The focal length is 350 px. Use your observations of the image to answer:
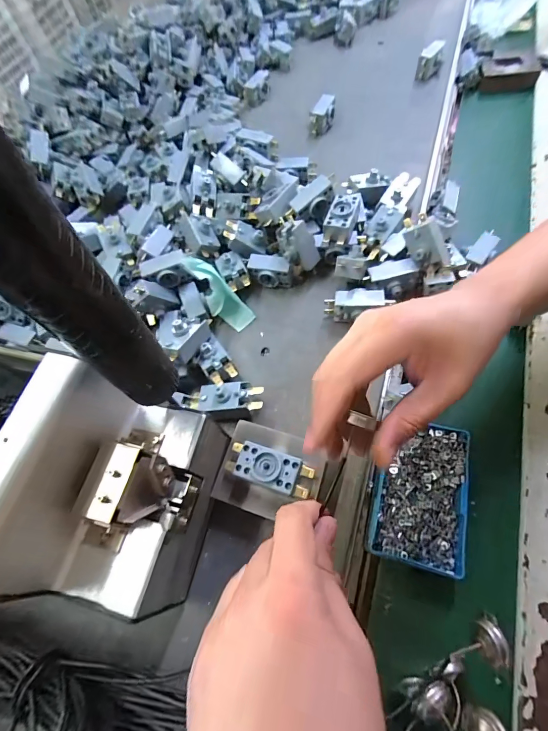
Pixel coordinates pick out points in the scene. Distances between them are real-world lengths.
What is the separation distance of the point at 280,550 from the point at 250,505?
115 millimetres

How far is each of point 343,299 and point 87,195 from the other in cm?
36.4

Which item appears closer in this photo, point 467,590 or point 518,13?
point 467,590

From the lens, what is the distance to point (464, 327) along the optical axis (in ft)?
0.640

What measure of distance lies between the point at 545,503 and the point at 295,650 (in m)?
0.265

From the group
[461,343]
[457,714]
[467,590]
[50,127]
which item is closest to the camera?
[461,343]

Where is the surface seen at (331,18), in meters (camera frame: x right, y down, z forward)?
(0.097, -0.584, 0.584)

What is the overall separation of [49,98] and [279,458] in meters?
0.594

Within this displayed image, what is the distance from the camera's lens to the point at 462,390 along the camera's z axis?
19.2 cm

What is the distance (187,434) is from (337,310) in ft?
0.614

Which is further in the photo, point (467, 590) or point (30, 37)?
point (30, 37)

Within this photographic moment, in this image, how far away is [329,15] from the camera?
58.4cm

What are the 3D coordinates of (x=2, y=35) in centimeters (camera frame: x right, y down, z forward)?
(-111.1, -135.0, 141.8)

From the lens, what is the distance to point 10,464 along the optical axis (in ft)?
0.595

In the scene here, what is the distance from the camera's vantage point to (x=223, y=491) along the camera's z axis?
27.3 centimetres

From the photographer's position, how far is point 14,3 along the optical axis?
142.8cm

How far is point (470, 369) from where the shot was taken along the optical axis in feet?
0.634

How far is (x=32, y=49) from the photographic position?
1508mm

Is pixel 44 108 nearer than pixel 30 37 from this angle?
Yes

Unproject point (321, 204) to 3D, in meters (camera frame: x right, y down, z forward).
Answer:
(0.051, -0.173, 0.373)

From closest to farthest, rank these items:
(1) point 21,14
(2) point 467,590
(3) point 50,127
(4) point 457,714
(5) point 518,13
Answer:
(4) point 457,714 < (2) point 467,590 < (3) point 50,127 < (5) point 518,13 < (1) point 21,14

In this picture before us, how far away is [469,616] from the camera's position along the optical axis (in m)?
0.259

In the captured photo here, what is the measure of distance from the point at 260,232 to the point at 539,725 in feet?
1.485
